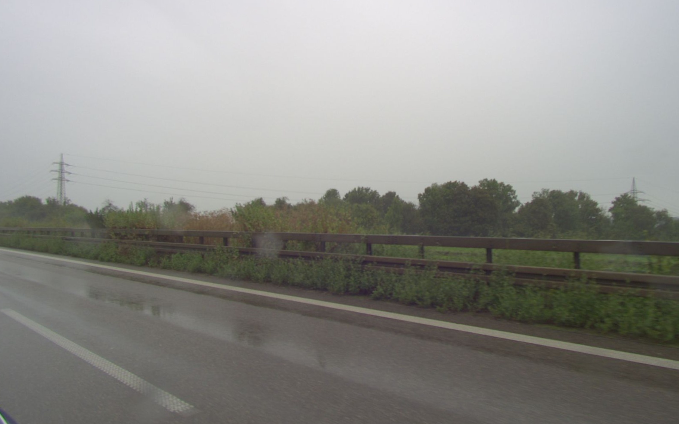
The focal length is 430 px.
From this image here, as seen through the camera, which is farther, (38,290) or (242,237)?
(242,237)

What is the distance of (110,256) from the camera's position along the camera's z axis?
16.2m

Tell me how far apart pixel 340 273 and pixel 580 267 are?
4.36 m

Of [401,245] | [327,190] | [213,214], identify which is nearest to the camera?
[401,245]

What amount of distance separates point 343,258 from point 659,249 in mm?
5249

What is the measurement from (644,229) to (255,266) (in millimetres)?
7869

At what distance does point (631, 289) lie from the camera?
5540 millimetres

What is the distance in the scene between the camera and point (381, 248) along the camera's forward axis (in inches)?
366

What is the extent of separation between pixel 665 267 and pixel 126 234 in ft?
54.4

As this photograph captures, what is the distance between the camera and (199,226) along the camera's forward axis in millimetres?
13759

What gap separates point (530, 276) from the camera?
21.4 ft

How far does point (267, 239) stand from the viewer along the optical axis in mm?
10861

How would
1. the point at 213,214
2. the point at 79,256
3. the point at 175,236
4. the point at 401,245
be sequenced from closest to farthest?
the point at 401,245 → the point at 175,236 → the point at 213,214 → the point at 79,256

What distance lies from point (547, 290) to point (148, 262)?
492 inches

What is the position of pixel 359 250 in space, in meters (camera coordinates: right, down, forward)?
(0.49, 0.88, 10.17)

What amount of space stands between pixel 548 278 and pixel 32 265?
16.6 meters

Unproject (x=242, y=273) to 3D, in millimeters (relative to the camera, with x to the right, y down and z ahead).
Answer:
(-2323, 1450, 10396)

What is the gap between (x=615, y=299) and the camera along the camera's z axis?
5.55 meters

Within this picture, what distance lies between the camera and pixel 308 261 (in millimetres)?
9542

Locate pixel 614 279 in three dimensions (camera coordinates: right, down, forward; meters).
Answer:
(3.74, 0.89, 5.75)

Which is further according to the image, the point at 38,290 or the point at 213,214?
the point at 213,214

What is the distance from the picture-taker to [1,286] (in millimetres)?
10242

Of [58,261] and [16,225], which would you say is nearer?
[58,261]
